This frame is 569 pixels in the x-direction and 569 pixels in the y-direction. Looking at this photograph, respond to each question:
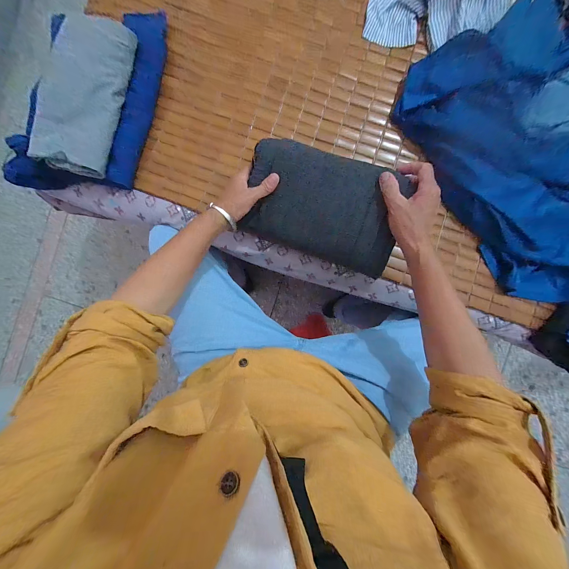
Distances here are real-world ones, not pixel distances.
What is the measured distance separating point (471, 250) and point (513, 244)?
60 mm

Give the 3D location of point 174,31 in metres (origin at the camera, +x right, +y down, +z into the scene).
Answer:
(-0.214, -0.495, 0.477)

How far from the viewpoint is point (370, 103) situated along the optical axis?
47.9 cm

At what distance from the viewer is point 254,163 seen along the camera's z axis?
0.39 meters

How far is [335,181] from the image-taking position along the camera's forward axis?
39.5 centimetres

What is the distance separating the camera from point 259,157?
0.39 metres

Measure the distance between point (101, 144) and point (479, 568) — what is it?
686mm

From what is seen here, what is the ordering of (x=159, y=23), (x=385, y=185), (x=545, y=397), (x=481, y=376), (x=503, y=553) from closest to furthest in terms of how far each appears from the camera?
(x=503, y=553), (x=481, y=376), (x=385, y=185), (x=159, y=23), (x=545, y=397)

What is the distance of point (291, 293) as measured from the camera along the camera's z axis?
920 millimetres

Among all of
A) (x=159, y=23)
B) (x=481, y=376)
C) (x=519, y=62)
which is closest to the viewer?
(x=481, y=376)

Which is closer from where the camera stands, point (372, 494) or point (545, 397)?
point (372, 494)

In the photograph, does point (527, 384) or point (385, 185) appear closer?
point (385, 185)

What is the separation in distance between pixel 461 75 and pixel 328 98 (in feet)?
0.75

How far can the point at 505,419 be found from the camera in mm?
244

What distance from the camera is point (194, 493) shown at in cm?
14.9

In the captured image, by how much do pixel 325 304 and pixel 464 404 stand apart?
0.64m

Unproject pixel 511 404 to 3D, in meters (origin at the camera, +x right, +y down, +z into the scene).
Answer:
(0.234, 0.124, 0.251)

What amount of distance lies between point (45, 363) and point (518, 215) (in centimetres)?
70.2

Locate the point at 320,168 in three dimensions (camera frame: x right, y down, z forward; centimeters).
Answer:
(5.7, -18.7, 39.4)

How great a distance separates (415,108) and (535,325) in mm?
459

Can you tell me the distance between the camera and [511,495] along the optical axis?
0.664ft

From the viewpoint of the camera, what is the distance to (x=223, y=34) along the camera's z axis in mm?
484

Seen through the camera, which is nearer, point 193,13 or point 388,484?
point 388,484
